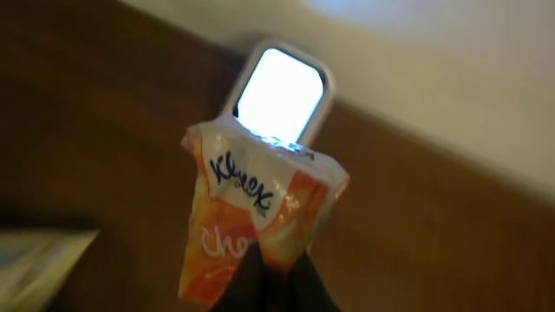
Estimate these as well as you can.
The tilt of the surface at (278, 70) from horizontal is 7 degrees.
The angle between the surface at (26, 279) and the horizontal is 33 degrees.
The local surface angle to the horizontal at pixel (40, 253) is 41 degrees.
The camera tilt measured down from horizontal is 70 degrees.
